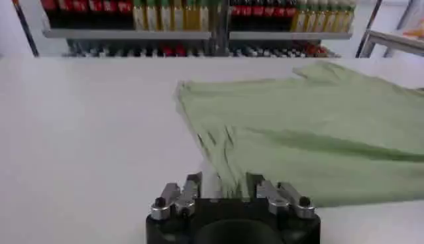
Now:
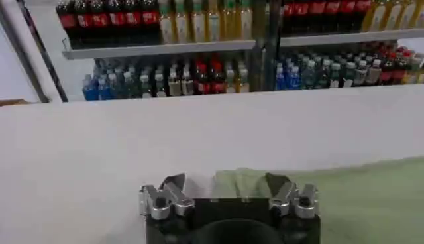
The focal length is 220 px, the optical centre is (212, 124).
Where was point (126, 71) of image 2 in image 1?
[101, 52]
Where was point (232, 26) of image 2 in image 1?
[192, 19]
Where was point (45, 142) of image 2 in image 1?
[78, 73]
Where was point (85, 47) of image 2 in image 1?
[64, 28]
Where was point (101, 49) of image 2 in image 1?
[78, 30]
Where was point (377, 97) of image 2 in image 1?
[270, 62]
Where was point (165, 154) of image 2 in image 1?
[151, 78]
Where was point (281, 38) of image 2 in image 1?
[231, 32]
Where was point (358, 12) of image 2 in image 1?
[287, 17]
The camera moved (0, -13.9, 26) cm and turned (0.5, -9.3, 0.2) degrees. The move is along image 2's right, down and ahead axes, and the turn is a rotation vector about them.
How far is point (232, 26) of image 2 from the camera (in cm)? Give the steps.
Match in image 1: (192, 19)
Lens distortion: small
Without the rotation = (192, 19) rotated by (-0.5, 9.3, -0.2) degrees = (227, 22)
Shift in x = 227 - 232 = -5 px, too small to triangulate
Depth: about 100.8 cm
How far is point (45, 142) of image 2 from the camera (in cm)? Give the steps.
Match in image 1: (78, 73)
Lens distortion: small
Without the rotation = (78, 73) rotated by (-0.5, 9.3, -0.2) degrees = (123, 79)
Shift in x = 123 - 45 = 78 px
Pixels from centre = 123 - 212 = -89 px
Depth = (focal length * move right - pixels from centre * move ahead) / shift = (220 * 0 - (-89) * 26) / 78 = (0 - (-2314)) / 78 = 2314 / 78 = 29.7 cm
